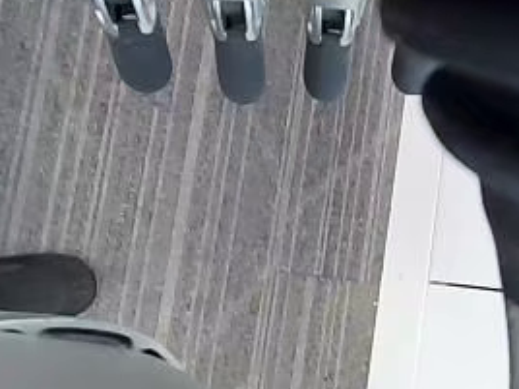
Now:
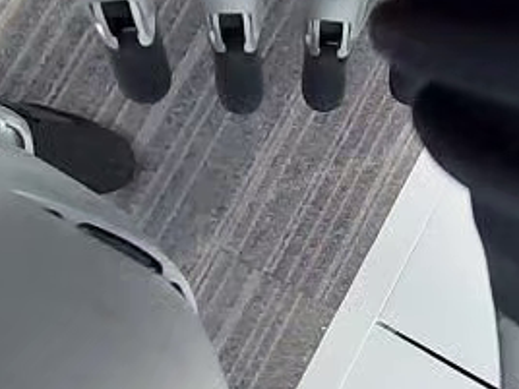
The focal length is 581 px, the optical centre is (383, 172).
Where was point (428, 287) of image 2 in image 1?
[462, 237]
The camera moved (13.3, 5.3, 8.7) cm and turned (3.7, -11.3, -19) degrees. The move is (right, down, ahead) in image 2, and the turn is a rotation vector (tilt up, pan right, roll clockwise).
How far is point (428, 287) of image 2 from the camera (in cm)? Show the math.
In image 1: (462, 237)
Lens distortion: small
Corrected for the turn = (462, 237) rotated by (-3.7, 11.3, 19) degrees = (549, 322)
Shift in x = 549 - 428 = 121 px
Pixels from centre = 549 - 383 = 166 px
Depth = (focal length * move right - pixels from centre * move ahead) / shift = (581 * 13.3 - 166 * 8.7) / 121 = (7727.3 - 1444.2) / 121 = 6283.1 / 121 = 51.9 cm
